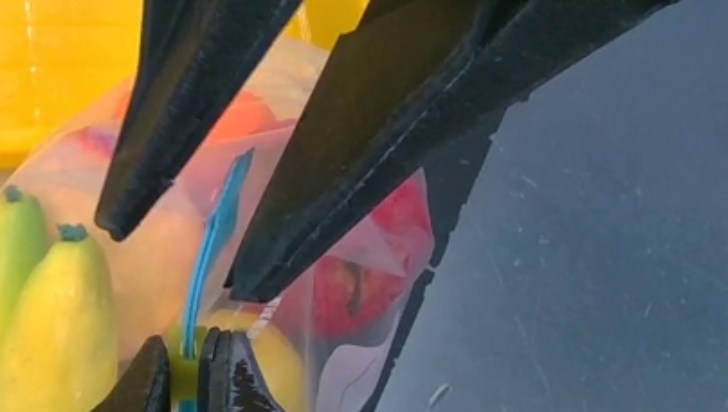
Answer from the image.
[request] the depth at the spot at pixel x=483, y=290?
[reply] It's about 48.2 centimeters away.
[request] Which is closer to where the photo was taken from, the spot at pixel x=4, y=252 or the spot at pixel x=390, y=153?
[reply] I'd say the spot at pixel x=390, y=153.
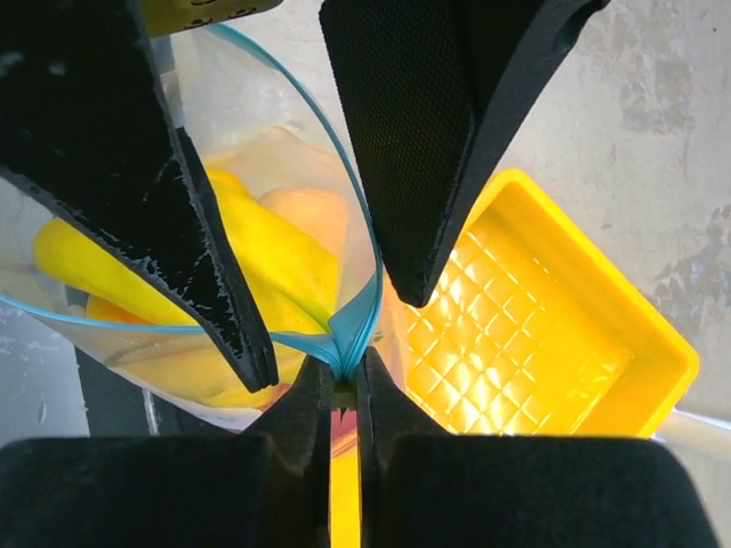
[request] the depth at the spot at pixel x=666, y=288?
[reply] It's about 49.1 centimeters away.
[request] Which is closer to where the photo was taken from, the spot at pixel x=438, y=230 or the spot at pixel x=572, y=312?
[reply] I'd say the spot at pixel x=438, y=230.
